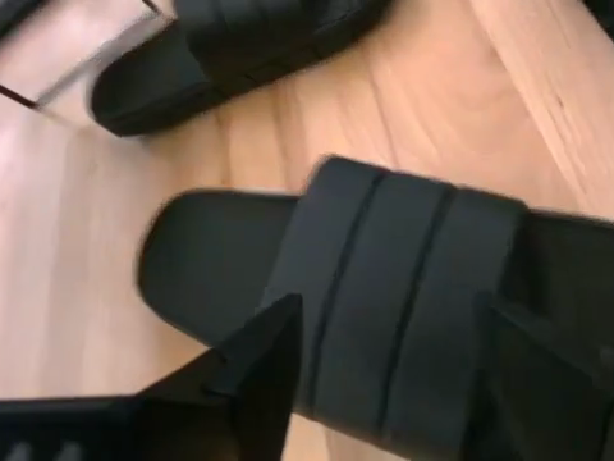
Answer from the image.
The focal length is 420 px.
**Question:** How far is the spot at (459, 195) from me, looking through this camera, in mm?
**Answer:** I'd say 141 mm.

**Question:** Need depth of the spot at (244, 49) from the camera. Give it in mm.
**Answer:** Around 263 mm.

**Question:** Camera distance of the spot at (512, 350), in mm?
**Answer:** It's about 81 mm away.

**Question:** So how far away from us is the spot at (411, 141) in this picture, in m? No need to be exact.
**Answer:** Depth: 0.22 m.

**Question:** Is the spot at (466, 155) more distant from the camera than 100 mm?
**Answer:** yes

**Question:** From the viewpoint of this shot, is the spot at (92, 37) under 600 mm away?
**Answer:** yes

